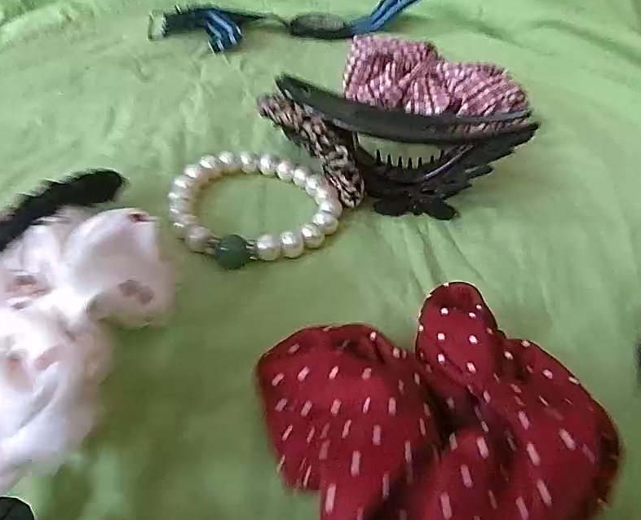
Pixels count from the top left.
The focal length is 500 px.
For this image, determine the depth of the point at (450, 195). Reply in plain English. The camera depth at the point at (450, 195) is 8.2 in.
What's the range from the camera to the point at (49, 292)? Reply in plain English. The image puts the point at (49, 292) at a depth of 4.2 in.
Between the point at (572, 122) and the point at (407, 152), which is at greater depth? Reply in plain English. Measured from the camera, the farther of the point at (572, 122) and the point at (407, 152) is the point at (572, 122).
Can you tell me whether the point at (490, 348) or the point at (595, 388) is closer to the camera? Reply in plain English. Of the point at (490, 348) and the point at (595, 388), the one in front from the camera's view is the point at (490, 348).
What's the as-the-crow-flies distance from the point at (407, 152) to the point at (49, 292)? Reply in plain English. Taking depth into account, the point at (407, 152) and the point at (49, 292) are 5.6 in apart.
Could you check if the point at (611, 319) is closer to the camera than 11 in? Yes.
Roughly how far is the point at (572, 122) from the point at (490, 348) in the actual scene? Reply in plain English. distance from the point at (572, 122) to the point at (490, 348) is roughly 8.9 in
